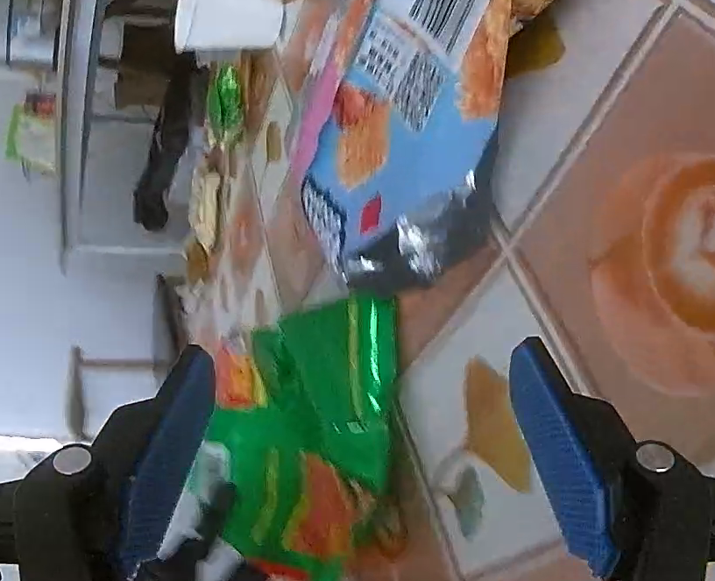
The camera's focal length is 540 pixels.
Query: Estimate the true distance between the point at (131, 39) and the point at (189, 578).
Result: 83.5 in
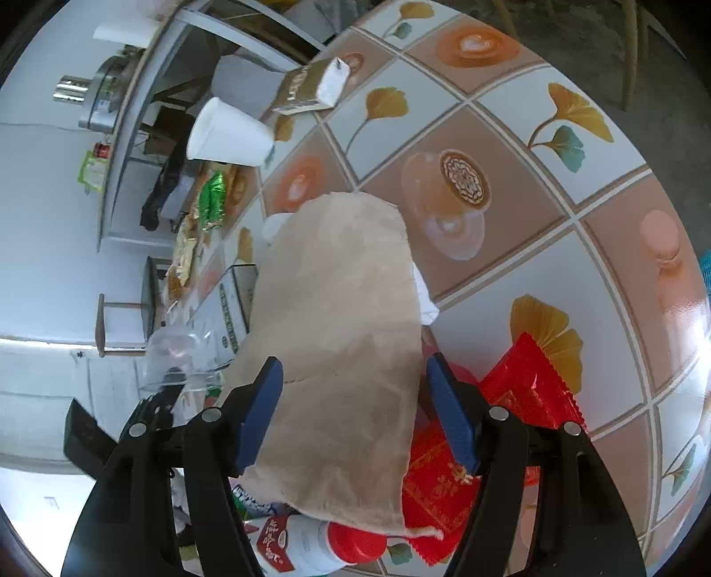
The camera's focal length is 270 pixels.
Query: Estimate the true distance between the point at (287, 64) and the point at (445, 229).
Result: 28.2 in
